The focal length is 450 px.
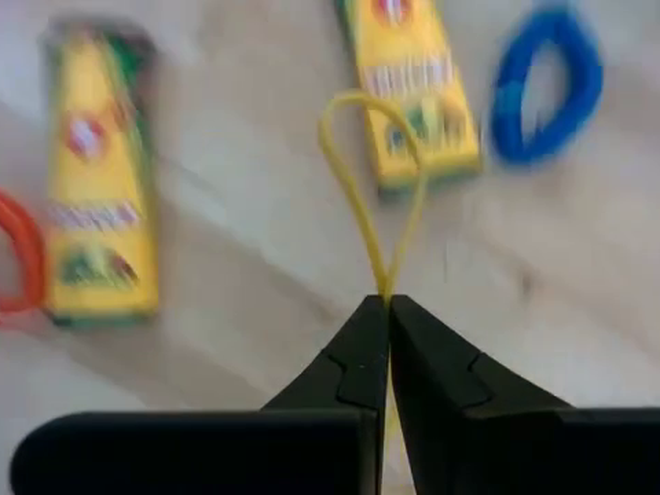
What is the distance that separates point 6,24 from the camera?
0.184m

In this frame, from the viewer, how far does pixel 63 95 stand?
6.44 inches

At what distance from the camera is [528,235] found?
0.165 metres

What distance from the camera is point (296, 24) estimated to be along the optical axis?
0.173 meters

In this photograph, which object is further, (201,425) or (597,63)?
(597,63)

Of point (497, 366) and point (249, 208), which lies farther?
point (249, 208)

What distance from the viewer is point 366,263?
0.171 m

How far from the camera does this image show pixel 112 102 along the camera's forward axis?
0.161 meters

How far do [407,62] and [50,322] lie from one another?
169mm

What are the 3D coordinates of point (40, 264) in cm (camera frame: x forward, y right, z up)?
(17.6, -11.0, -0.7)

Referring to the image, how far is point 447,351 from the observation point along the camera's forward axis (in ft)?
0.243

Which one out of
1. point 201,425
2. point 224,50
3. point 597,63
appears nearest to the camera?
point 201,425

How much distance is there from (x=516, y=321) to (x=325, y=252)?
0.077 m

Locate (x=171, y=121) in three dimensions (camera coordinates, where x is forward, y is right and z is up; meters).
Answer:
(0.178, -0.062, 0.049)

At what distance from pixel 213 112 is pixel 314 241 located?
0.064 meters

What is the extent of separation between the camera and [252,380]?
0.175m

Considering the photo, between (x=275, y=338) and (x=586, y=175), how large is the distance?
0.439 feet
